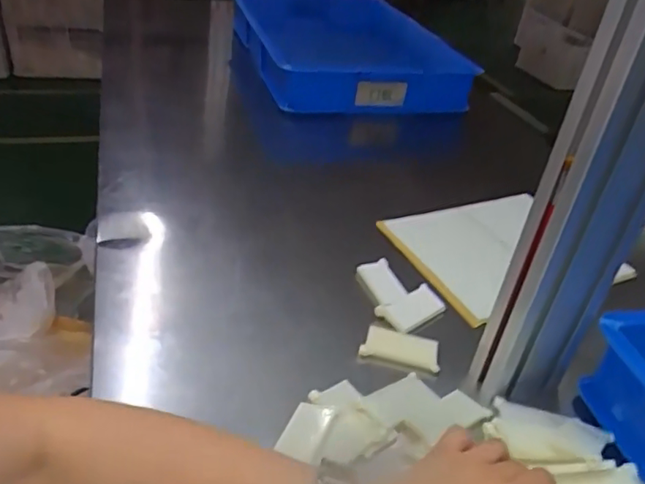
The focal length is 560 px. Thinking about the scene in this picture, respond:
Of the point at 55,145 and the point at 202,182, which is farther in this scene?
the point at 55,145

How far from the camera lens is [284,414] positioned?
18.63 inches

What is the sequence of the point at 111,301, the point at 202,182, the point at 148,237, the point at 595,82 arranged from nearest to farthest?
the point at 595,82 < the point at 111,301 < the point at 148,237 < the point at 202,182

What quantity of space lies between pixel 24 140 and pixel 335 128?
180.5 centimetres

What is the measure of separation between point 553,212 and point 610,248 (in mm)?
61

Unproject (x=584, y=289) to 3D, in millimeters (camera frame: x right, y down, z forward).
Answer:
(218, 39, 470)

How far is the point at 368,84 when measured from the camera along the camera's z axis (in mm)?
968

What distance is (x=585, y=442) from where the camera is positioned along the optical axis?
1.482 ft

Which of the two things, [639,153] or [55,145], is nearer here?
[639,153]

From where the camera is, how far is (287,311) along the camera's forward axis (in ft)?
1.852

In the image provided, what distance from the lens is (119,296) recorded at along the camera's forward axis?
22.69 inches

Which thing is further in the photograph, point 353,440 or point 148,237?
point 148,237

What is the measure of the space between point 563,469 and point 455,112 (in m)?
0.735

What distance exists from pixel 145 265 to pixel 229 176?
684 mm

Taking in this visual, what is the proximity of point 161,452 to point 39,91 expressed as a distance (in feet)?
8.705

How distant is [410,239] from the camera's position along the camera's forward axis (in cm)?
73.2

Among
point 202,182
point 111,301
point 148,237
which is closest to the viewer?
point 111,301

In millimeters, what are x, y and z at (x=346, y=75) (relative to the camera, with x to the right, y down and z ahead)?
(41, -284, 963)

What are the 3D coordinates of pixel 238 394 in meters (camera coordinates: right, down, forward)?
(-0.072, 0.130, 0.482)

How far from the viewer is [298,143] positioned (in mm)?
1119

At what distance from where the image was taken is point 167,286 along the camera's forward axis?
0.594 m

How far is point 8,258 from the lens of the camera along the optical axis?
94.3 cm

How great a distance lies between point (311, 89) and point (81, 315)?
0.632 m
